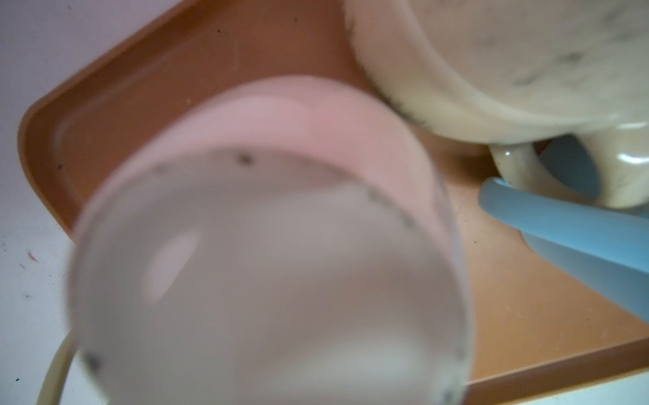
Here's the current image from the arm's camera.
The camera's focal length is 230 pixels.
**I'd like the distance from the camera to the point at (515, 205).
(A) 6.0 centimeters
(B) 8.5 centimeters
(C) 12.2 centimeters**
(B)

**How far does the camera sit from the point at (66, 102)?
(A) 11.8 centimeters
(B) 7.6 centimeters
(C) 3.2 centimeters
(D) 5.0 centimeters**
(A)

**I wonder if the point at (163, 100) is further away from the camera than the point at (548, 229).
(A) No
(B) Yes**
(B)

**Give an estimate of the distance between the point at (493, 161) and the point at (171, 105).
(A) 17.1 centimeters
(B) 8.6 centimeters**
(A)

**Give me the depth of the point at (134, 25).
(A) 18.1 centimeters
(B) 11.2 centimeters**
(B)

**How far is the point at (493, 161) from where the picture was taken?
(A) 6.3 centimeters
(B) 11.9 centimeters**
(B)

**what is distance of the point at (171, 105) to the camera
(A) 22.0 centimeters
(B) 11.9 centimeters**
(B)

